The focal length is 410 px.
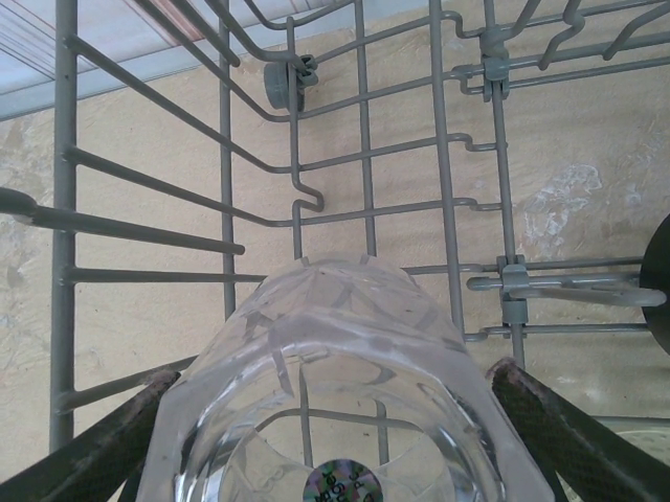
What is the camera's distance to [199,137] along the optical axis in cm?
28.1

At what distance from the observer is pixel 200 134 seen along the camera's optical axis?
0.28 metres

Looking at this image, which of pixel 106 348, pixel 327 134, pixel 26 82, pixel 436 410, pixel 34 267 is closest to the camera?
pixel 436 410

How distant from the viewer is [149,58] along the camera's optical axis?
313 millimetres

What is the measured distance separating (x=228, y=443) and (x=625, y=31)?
0.27 m

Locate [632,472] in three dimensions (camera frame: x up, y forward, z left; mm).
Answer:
(-34, 62, -46)

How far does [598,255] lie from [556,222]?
0.03 metres

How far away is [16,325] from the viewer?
30.9 centimetres

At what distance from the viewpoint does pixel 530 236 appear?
0.22m

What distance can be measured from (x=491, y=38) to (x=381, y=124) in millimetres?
74

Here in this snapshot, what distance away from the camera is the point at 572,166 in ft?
0.71

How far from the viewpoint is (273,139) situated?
0.871 ft

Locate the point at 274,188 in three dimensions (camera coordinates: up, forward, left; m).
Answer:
(0.038, 0.262, 0.036)

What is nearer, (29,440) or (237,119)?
(237,119)

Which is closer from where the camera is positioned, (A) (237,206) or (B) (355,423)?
(B) (355,423)

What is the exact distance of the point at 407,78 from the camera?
0.25m

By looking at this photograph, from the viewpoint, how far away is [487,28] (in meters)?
0.23

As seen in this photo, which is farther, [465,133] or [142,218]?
[142,218]

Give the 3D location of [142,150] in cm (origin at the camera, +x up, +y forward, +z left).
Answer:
(7.1, 29.4, 13.6)

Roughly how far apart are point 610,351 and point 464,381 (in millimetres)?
173

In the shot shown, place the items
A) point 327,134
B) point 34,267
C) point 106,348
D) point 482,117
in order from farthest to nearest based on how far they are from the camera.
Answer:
point 34,267, point 106,348, point 327,134, point 482,117

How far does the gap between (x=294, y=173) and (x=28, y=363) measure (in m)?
0.25

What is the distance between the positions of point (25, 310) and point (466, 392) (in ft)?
1.14
